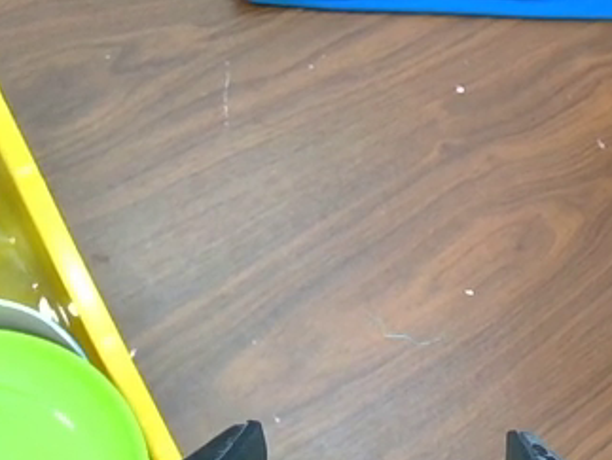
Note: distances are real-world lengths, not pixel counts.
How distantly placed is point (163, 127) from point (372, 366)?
0.185m

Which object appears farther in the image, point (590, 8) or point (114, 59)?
point (590, 8)

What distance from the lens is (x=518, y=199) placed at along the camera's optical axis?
0.506 metres

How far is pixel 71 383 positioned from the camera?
1.110 feet

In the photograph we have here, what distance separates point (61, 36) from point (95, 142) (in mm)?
61

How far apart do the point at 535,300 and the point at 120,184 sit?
0.899ft

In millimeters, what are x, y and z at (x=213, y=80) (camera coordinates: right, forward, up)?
(-53, 463, 87)

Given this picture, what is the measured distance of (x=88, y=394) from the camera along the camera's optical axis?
1.106 ft

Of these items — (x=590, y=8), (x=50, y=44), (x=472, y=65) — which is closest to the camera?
(x=50, y=44)

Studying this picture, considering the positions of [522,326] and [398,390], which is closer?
[398,390]

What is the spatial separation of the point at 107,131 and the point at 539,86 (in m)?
0.296

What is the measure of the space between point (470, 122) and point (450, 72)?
0.119 feet

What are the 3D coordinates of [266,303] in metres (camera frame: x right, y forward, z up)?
(-0.022, 0.441, -0.044)

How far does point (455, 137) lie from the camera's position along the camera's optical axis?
50.2cm

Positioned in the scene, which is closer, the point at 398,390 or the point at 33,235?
the point at 33,235

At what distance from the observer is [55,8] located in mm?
447

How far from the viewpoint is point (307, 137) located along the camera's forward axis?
47.2cm

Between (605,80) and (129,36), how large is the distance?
13.35 inches

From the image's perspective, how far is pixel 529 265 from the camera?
497mm

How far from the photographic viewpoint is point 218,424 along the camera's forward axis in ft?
1.371

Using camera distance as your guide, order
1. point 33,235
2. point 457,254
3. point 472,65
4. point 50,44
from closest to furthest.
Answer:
point 33,235 → point 50,44 → point 457,254 → point 472,65

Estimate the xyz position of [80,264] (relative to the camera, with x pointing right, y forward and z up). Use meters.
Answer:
(-0.101, 0.357, -0.017)

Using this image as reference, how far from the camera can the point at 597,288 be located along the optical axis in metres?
0.510
